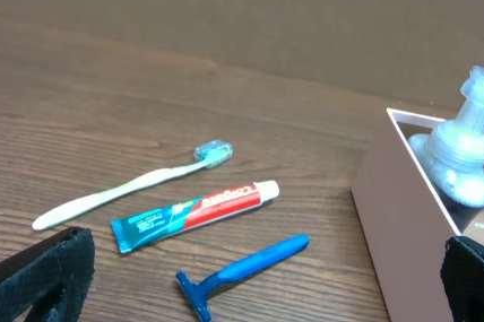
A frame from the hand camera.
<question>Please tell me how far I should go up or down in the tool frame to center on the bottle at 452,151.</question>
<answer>6.6 cm down</answer>
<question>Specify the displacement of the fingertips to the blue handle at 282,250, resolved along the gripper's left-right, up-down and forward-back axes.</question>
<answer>1.3 cm right, 15.0 cm down, 14.7 cm forward</answer>
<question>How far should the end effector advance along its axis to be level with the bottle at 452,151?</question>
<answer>15.9 cm</answer>
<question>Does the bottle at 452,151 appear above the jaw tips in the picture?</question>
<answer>yes</answer>
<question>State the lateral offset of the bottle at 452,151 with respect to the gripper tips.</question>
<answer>13.6 cm right</answer>
